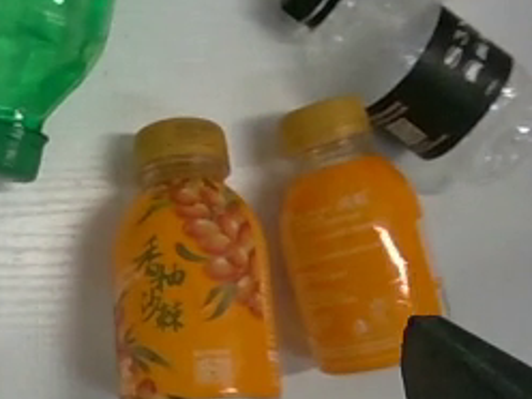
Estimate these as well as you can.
Fingers open to 30 millimetres. Is the orange bottle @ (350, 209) narrow enough for them?
(A) Yes (B) No
Answer: B
Judging by the image, which way, down or up, should the orange bottle go to reach the yellow cap @ (331, 121)?
(A) up (B) down
Answer: A
Horizontal centring check: should the orange bottle move left or right, with the camera held still?
(A) left (B) right
Answer: A
